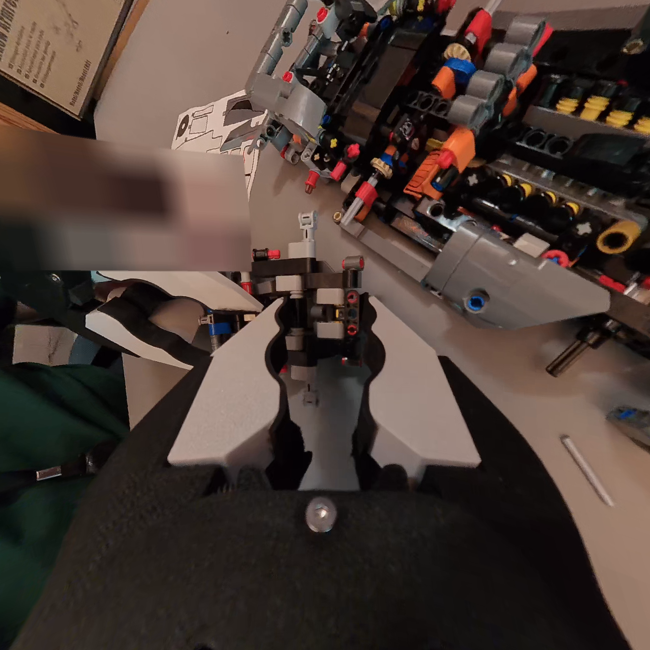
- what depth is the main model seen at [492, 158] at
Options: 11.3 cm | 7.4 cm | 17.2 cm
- 11.3 cm
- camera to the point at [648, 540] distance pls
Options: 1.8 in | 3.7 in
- 3.7 in
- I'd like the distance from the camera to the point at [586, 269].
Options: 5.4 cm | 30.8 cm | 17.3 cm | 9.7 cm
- 9.7 cm
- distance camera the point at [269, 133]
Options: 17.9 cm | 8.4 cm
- 17.9 cm
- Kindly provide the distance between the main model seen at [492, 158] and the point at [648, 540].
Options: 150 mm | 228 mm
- 150 mm
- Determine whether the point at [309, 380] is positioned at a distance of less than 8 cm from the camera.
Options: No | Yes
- No
